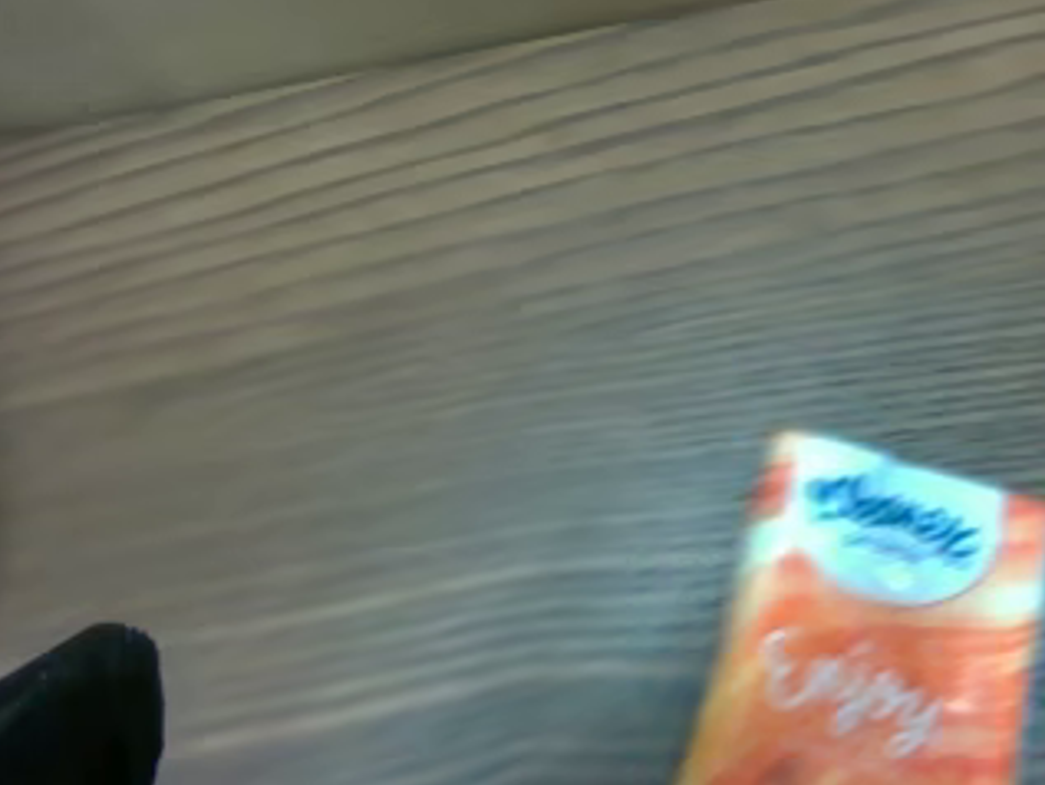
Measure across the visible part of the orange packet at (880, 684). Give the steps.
Physical size ≈ 5.3 cm
Opposite edges: (727, 642), (1019, 723)
Apparent size = √((1019 - 727)² + (723 - 642)²) = 303 px
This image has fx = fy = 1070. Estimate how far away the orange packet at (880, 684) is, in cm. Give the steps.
Distance from the camera = focal length · physical size / apparent size = 1070 · 5.3 / 303 = 18.7 cm
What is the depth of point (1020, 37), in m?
0.255
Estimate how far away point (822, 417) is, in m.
0.226
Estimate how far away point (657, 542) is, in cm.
22.0
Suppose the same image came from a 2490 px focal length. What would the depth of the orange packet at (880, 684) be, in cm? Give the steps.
Distance from the camera = focal length · physical size / apparent size = 2490 · 5.3 / 303 = 43.6 cm
